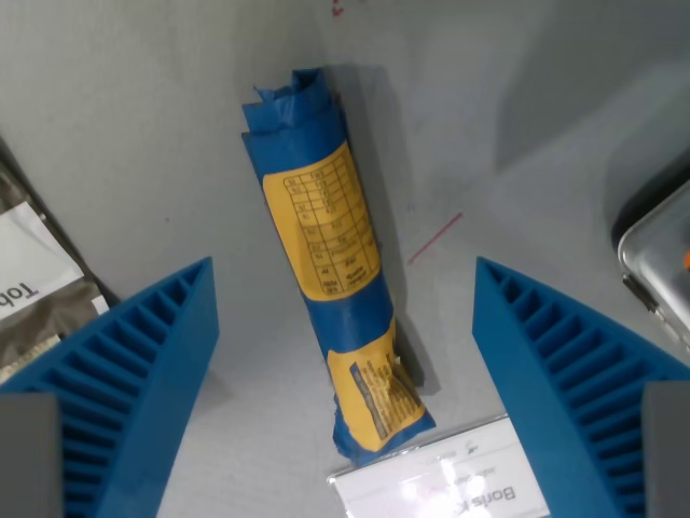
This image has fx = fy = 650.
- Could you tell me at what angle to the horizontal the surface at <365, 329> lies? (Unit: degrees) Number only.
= 18
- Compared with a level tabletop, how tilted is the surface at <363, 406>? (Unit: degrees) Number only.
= 10
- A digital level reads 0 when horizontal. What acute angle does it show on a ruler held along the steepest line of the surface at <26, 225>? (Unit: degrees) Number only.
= 4
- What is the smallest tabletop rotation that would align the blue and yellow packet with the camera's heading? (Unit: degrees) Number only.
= 16
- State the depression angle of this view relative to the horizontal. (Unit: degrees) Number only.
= 68
